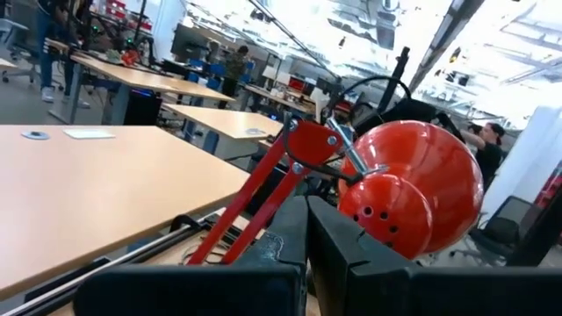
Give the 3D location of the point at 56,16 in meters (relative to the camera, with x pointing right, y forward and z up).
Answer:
(-2.515, 3.130, 1.607)

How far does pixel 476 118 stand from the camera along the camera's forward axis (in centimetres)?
472.6

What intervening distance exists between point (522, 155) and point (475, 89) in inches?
52.84

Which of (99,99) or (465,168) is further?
(99,99)

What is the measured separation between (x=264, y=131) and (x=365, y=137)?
272.7cm

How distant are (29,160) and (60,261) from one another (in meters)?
0.487

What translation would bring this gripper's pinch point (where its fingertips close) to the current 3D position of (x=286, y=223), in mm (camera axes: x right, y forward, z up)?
(-9, -30, 2)

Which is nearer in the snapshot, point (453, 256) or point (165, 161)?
point (165, 161)

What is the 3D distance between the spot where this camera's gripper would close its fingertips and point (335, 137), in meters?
0.105

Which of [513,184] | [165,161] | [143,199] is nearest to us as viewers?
[143,199]

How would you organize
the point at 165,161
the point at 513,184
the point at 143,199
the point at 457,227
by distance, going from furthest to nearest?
the point at 513,184, the point at 165,161, the point at 143,199, the point at 457,227

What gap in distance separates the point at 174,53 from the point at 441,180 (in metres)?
4.692

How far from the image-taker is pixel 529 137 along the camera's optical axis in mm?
3939

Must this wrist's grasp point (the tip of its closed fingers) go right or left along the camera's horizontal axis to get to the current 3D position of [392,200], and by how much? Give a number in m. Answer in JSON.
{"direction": "right", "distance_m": 0.053}

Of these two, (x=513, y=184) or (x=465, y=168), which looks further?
(x=513, y=184)

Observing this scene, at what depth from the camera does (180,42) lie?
4.267 metres

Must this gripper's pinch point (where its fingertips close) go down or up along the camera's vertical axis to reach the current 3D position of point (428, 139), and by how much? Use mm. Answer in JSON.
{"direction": "up", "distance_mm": 37}

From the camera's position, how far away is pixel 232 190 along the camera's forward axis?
121.6 cm

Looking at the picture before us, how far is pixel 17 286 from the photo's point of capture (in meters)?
0.491

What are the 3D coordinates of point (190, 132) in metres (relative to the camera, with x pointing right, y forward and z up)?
(-1.293, 3.968, 0.385)

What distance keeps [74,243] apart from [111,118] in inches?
114.64

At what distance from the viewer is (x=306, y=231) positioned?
0.080 metres

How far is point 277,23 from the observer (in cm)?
540.6

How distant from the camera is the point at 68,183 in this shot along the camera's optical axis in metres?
0.814

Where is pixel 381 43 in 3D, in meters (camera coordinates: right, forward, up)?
(1.782, 5.096, 2.111)

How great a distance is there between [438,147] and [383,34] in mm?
5548

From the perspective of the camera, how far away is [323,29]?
5.315 m
